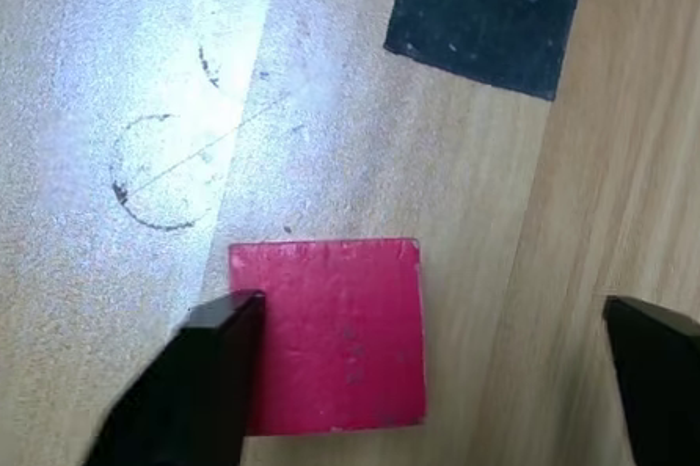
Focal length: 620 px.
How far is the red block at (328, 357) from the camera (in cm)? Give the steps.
Real size ≈ 4.1 cm
Endpoints: (323, 242), (332, 430)
Size in the image = √((332 - 323)² + (430 - 242)²) = 188 px
Depth = focal length × real size / size in the image = 620 × 4.1 / 188 = 13.5 cm
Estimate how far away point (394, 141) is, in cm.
16.0
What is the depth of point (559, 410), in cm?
16.3
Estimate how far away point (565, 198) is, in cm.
16.3
